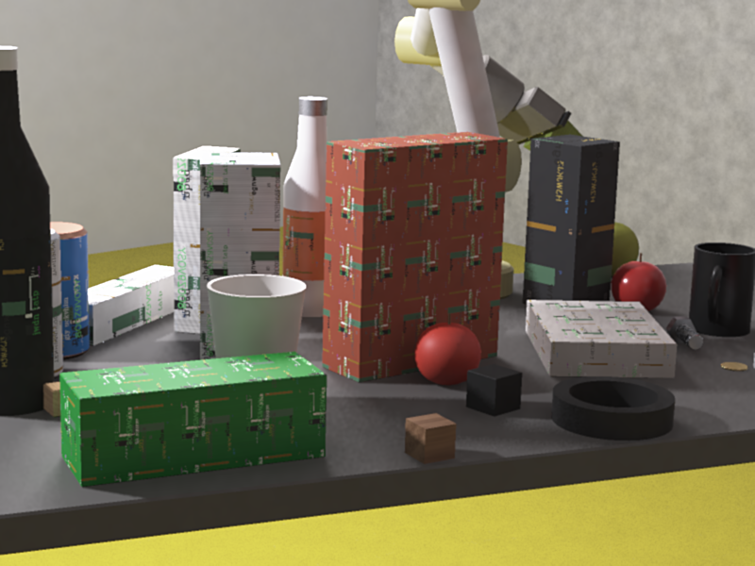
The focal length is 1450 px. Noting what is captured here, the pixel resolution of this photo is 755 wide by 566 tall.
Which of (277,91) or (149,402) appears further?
(277,91)

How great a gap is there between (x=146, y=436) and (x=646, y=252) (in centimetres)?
381.6

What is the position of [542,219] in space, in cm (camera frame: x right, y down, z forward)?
(18.2, -7.0, 159.9)

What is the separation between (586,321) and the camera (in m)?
1.43

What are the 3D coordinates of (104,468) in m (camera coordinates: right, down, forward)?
(-0.200, 0.135, 1.057)

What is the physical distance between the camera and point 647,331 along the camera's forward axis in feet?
4.58

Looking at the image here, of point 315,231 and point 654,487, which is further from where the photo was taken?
point 654,487

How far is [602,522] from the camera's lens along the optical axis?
2.66 m

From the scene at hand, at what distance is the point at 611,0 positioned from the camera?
15.398ft

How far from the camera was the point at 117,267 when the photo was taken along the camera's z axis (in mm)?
4607

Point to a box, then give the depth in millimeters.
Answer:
(410, 246), 1328 millimeters

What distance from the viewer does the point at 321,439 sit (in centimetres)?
112.5

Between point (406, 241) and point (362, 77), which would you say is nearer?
point (406, 241)

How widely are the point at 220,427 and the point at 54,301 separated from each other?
0.911 ft

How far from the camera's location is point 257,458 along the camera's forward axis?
1.11 m

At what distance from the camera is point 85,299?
1375 mm

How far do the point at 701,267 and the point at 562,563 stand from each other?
1.08 m

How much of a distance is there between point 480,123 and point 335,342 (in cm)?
36.8
